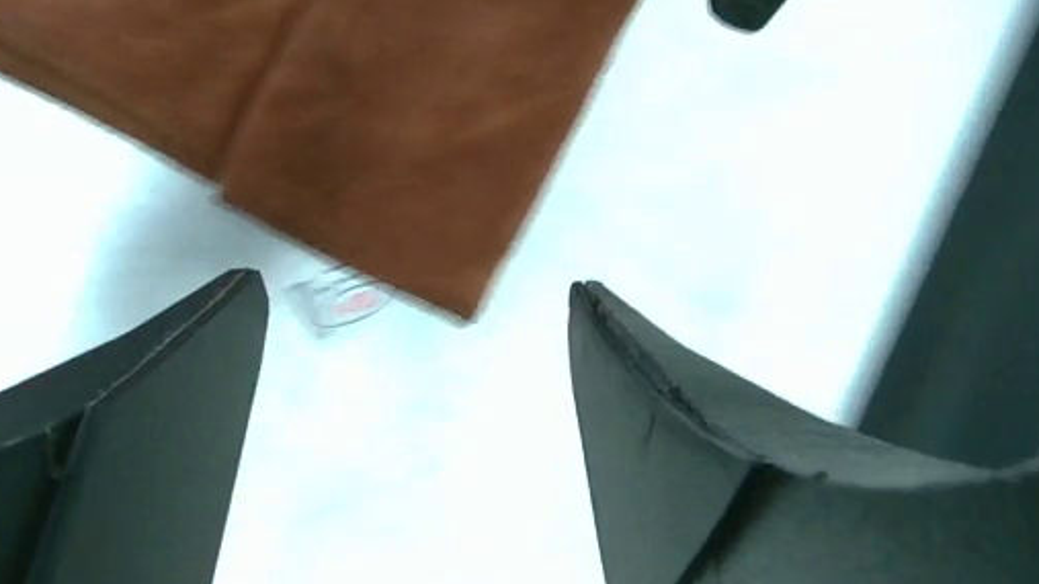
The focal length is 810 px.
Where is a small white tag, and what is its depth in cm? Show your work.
Location: (339, 300)
Edge pixels: (299, 313), (371, 283)
Size in the image = √((371 − 299)² + (313 − 283)²) = 78 px
Actual size ≈ 2.6 cm
Distance = focal length × actual size ÷ size in the image = 810 × 2.6 ÷ 78 = 27.0 cm
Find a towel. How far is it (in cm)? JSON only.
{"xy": [406, 93], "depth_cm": 27.5}
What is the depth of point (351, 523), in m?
0.276
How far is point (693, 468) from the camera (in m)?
0.076
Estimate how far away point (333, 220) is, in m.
0.266
